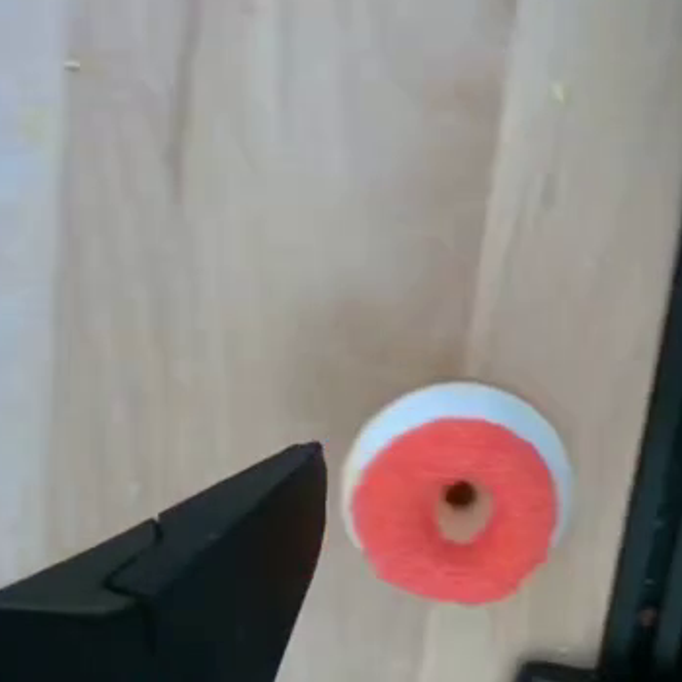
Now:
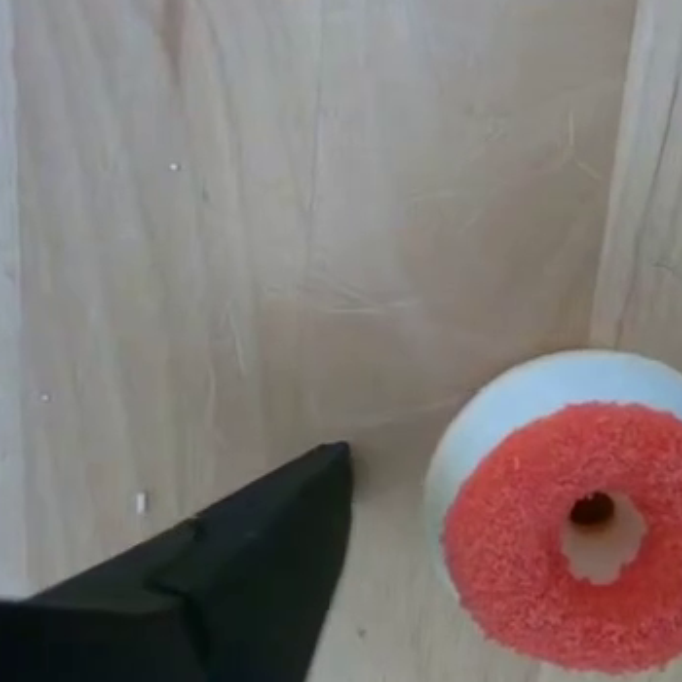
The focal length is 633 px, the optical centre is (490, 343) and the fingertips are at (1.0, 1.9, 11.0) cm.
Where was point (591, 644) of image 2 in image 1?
[452, 583]
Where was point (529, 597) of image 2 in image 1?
[409, 551]
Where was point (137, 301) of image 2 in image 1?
[140, 341]
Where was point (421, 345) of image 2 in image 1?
[346, 376]
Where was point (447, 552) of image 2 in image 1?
[353, 518]
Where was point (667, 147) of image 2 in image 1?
[519, 243]
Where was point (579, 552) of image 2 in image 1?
[450, 521]
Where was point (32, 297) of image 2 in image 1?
[64, 336]
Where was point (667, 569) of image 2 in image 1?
[502, 532]
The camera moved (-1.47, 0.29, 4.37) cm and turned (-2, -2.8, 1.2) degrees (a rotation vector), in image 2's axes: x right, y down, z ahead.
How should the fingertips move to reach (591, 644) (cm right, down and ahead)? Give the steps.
Same point in image 1: (452, 583)
Lens distortion: small
Corrected for the turn = (452, 583) rotated by (2, 2.8, -1.2) degrees = (488, 558)
Disparity in x = 488 − 591 = -103 px
Pixels from centre = 488 − 490 = -2 px
Depth = (focal length × move right − pixels from centre × move ahead) ÷ disparity = (633 × (-1.47) − (-2) × 4.37) ÷ (-103) = (-930.51 − (-8.74)) ÷ (-103) = -921.77 ÷ (-103) = 8.9 cm
Right of the camera = (x − centre x) × depth ÷ focal length = (591 − 490) × 8.9 ÷ 633 = 1.4 cm
Down from the camera = (y − centre y) × depth ÷ focal length = (644 − 343) × 8.9 ÷ 633 = 4.2 cm
From the fingertips = (right, down, depth) − fingertips = (1.4, 4.2, 8.9) − (1.0, 1.9, 11.0) = (0.4, 2.3, -2.1) cm
Between the fingers? maybe
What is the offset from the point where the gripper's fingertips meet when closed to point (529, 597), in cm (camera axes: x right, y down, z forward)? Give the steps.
Same point in image 1: (409, 551)
Lens distortion: small
Corrected for the turn = (409, 551) rotated by (2, 2.8, -1.2) degrees = (445, 527)
Disparity in x = 445 − 529 = -84 px
Pixels from centre = 445 − 490 = -45 px
Depth = (focal length × move right − pixels from centre × move ahead) ÷ disparity = (633 × (-1.47) − (-45) × 4.37) ÷ (-84) = (-930.51 − (-196.65)) ÷ (-84) = -733.86 ÷ (-84) = 8.7 cm
Right of the camera = (x − centre x) × depth ÷ focal length = (529 − 490) × 8.7 ÷ 633 = 0.5 cm
Down from the camera = (y − centre y) × depth ÷ focal length = (597 − 343) × 8.7 ÷ 633 = 3.5 cm
From the fingertips = (right, down, depth) − fingertips = (0.5, 3.5, 8.7) − (1.0, 1.9, 11.0) = (-0.5, 1.6, -2.3) cm
Between the fingers? maybe
